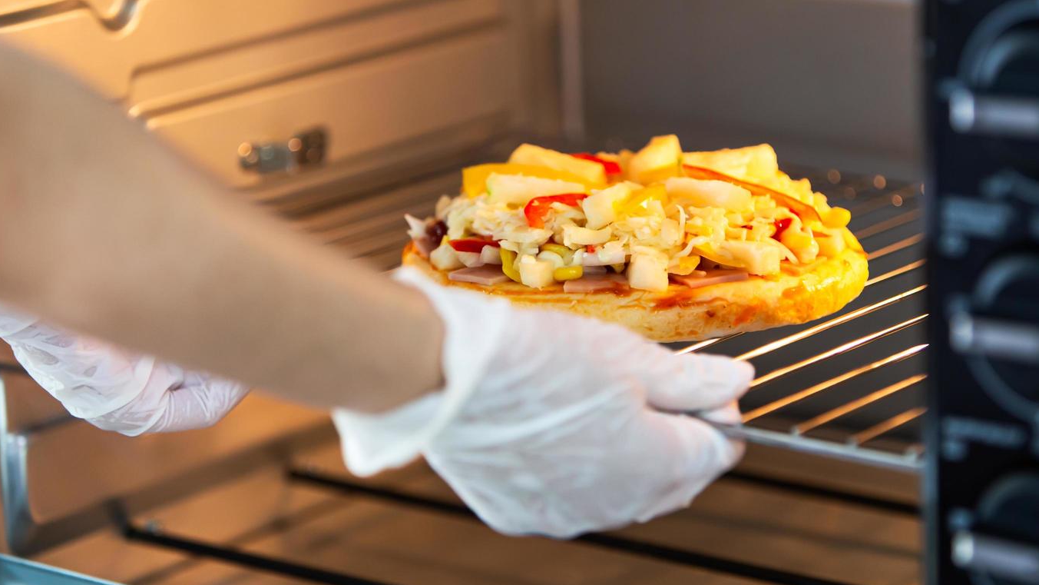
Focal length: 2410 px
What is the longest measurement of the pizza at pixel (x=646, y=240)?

0.213 metres

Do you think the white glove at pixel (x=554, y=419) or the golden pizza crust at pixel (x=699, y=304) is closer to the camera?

the white glove

